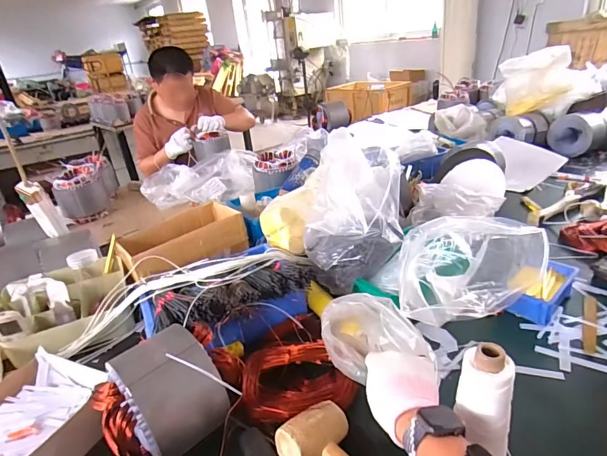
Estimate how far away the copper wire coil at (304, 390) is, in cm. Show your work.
Opposite edges: (245, 411), (358, 385)
True span ≈ 17.9 cm
Span in pixels = sqrt((358 - 245)^2 + (411 - 385)^2) = 116 px
Focal length ≈ 390 px
Depth = focal length * true span / span in pixels = 390 * 17.9 / 116 = 60.2 cm
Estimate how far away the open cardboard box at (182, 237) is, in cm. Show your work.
Opposite edges: (118, 257), (244, 221)
True span ≈ 30.9 cm
Span in pixels = sqrt((244 - 118)^2 + (257 - 221)^2) = 131 px
Depth = focal length * true span / span in pixels = 390 * 30.9 / 131 = 92.0 cm
